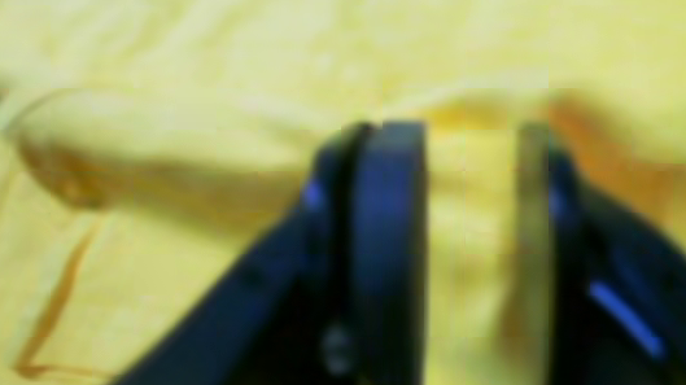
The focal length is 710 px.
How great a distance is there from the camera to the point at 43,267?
24.7 cm

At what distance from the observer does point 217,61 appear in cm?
24.9

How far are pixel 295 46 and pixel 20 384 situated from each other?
13.6 cm

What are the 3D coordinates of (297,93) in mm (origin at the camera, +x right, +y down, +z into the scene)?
(-13, -31, 237)

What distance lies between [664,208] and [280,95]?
4.93 inches

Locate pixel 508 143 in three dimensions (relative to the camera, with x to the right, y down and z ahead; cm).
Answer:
(5.1, -1.5, 21.1)

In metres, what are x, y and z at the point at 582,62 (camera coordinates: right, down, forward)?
(0.074, -0.040, 0.210)

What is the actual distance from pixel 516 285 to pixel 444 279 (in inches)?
0.84

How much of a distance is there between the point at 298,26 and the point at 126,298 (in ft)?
0.338

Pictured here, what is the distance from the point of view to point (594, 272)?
83 mm

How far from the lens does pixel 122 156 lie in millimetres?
244

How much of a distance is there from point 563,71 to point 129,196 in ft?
0.472

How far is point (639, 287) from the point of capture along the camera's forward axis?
2.99 inches

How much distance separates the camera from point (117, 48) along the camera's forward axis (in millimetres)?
262

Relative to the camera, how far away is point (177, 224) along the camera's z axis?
23.6cm

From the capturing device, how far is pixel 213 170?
233 mm

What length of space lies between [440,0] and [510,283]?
95mm

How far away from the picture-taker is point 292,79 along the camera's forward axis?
239 mm
